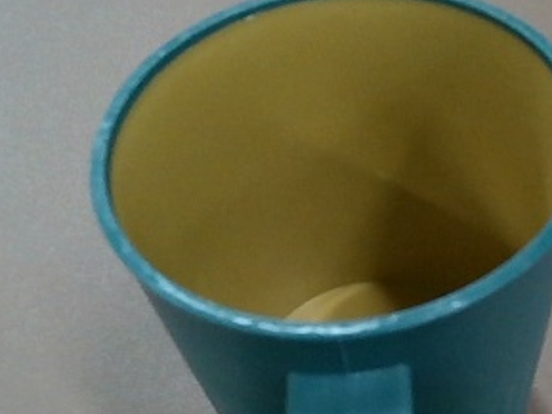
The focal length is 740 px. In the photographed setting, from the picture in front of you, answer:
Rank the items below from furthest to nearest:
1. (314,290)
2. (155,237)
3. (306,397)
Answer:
(314,290) > (155,237) > (306,397)

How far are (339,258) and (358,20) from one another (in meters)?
0.072

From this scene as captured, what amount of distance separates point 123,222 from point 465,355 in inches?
2.26

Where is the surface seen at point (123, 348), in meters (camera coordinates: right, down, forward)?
(-0.043, 0.041, 0.219)

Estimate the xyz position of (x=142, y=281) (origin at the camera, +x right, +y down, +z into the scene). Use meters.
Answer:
(-0.019, 0.011, 0.110)

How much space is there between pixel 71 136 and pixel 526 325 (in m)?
0.213

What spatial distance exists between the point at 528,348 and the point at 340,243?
8.1 cm

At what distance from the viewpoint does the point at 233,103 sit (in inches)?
6.13

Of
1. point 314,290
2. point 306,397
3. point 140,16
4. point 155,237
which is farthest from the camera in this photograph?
point 140,16

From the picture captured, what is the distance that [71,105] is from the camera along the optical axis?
301 millimetres

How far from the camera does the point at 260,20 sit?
0.488ft

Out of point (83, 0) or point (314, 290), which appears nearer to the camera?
point (314, 290)

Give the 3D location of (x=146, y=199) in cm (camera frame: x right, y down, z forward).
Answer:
(-2.3, -0.1, 14.0)

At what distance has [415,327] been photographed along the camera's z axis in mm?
97

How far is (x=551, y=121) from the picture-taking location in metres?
0.131

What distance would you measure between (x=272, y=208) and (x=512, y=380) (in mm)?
75

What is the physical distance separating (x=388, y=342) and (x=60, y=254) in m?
0.171

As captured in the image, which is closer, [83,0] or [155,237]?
[155,237]

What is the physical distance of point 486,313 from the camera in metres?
0.101

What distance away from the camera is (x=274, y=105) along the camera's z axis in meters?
0.161

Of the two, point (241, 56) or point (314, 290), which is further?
point (314, 290)

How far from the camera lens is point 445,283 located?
0.200m

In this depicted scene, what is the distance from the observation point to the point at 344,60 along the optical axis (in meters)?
0.157
